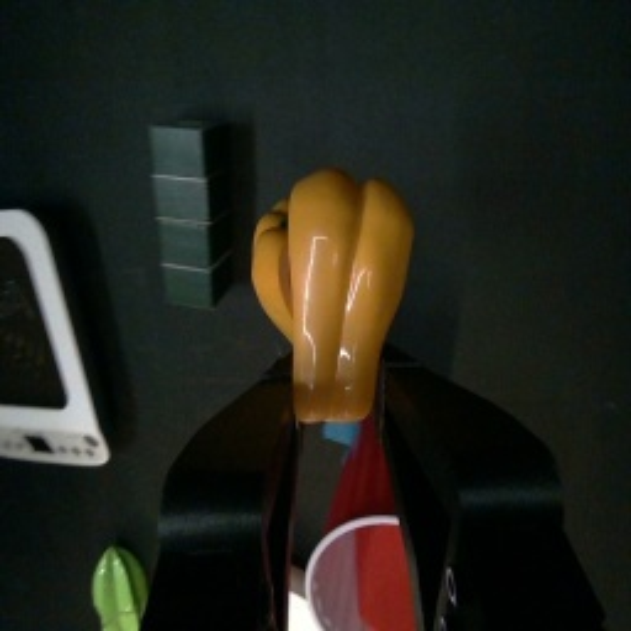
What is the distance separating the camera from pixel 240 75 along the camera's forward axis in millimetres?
250

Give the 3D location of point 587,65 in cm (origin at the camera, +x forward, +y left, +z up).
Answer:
(21.0, -14.8, 10.2)

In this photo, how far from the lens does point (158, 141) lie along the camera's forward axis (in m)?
0.233

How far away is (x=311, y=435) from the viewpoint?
324 mm

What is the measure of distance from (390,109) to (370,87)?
1.6 cm

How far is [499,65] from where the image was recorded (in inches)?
8.60

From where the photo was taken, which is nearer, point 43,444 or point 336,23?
point 336,23

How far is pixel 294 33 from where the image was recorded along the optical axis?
237mm

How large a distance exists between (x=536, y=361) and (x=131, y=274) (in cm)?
30.8

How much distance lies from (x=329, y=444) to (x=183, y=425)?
0.440 ft

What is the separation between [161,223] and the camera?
0.818ft

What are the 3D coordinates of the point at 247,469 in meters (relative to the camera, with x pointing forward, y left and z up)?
(0.075, 0.014, -0.023)

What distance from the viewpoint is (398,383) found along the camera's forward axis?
0.106 m

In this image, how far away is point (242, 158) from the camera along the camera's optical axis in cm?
26.6

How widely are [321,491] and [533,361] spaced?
18.8cm

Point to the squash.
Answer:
(336, 287)

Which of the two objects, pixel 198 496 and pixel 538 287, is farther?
pixel 538 287

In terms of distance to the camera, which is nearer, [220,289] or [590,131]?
[590,131]

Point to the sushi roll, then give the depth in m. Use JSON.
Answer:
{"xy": [195, 213], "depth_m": 0.243}
